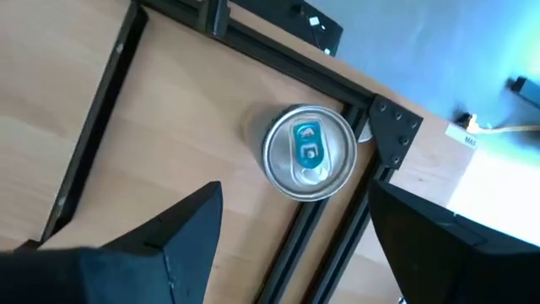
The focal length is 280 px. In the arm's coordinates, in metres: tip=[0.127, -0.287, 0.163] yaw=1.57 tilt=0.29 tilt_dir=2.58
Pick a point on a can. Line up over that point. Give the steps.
Can: at (300, 135)
Where the gripper would land: (278, 180)
Offset right in the picture ≈ 0.012 m
Offset up in the picture ≈ 0.023 m
Picture right, in the arm's axes = (cos(yaw), sin(yaw)) = (cos(1.57), sin(1.57)) = (0.001, 1.000)
Picture up, in the arm's axes = (-sin(yaw), cos(yaw)) = (-1.000, 0.001)
Move = offset right × picture right + offset up × picture up = 0.012 × (0.001, 1.000) + 0.023 × (-1.000, 0.001) = (-0.023, 0.012) m
Target = tip + move = (0.127, -0.287) + (-0.023, 0.012) = (0.104, -0.275) m
Length of the move = √((-0.023)² + 0.012²) = 0.026 m
Lined up before the move (within 0.02 m)? 0.026 ≥ 0.02, so no
